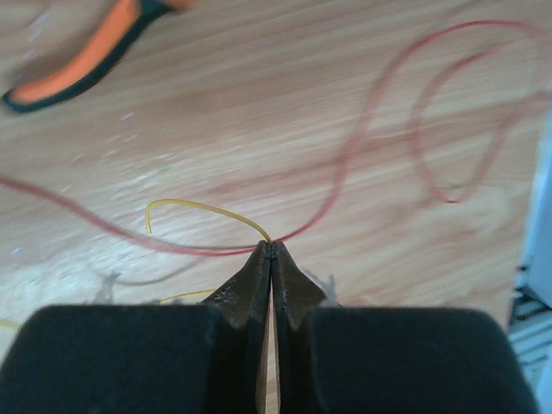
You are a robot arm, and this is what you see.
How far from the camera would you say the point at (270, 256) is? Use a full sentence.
Looking through the camera, the point at (270, 256) is about 122 millimeters away.
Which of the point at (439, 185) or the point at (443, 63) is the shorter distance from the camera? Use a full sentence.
Of the two, the point at (439, 185) and the point at (443, 63), the one nearest the camera is the point at (443, 63).
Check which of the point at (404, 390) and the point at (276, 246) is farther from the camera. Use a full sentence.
Checking the point at (404, 390) against the point at (276, 246), the farther from the camera turns out to be the point at (276, 246).
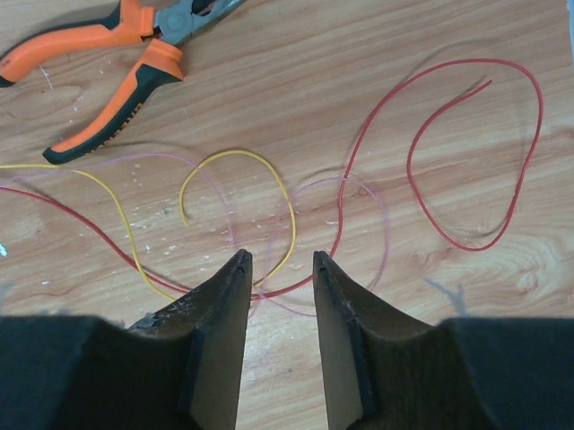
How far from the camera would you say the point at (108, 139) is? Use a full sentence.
Looking through the camera, the point at (108, 139) is about 195 millimeters away.
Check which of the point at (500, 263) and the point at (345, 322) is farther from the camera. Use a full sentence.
Checking the point at (500, 263) against the point at (345, 322), the farther from the camera turns out to be the point at (500, 263).
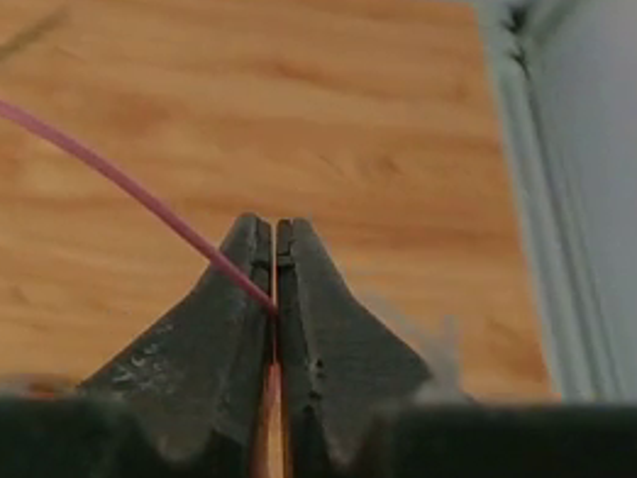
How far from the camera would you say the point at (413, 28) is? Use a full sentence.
Looking through the camera, the point at (413, 28) is about 668 millimeters away.
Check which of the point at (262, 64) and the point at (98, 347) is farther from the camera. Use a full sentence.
Checking the point at (262, 64) against the point at (98, 347), the farther from the camera turns out to be the point at (262, 64).
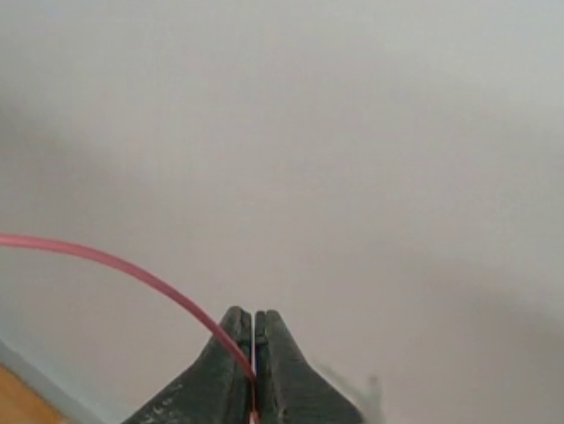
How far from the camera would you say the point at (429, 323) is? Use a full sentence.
Looking through the camera, the point at (429, 323) is about 409 millimeters away.
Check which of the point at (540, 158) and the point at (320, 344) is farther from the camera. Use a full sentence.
Checking the point at (540, 158) against the point at (320, 344), the farther from the camera turns out to be the point at (320, 344).
